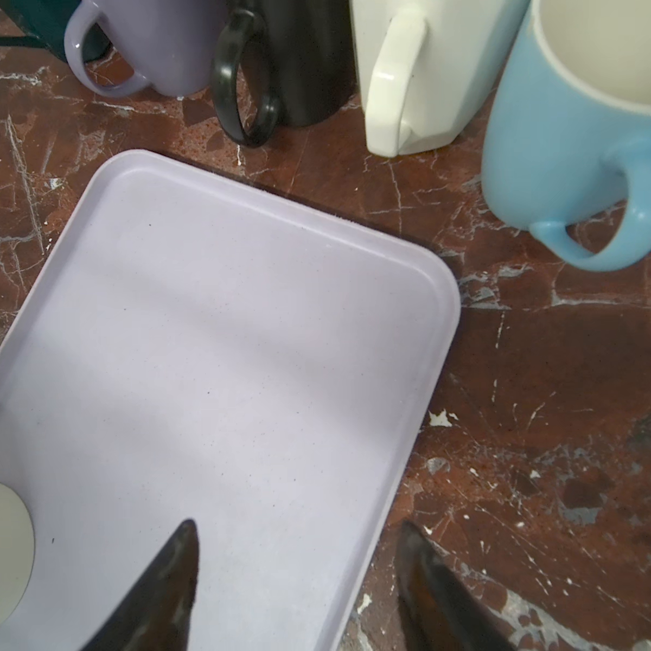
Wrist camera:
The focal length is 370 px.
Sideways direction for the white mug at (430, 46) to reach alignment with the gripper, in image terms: left.
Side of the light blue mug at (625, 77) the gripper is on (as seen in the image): left
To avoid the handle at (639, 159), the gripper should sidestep left.
